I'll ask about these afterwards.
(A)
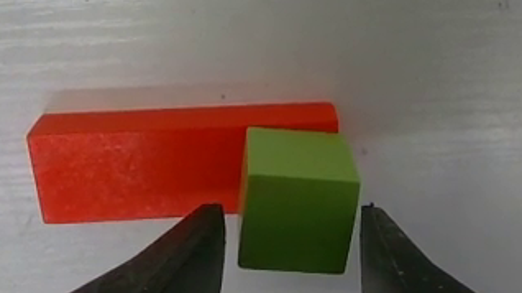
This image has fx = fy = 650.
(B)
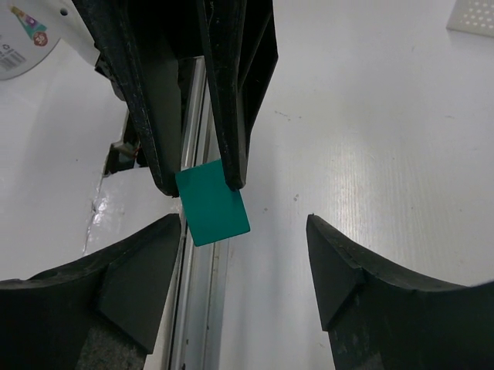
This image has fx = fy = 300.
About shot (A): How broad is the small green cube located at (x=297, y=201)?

0.025 meters

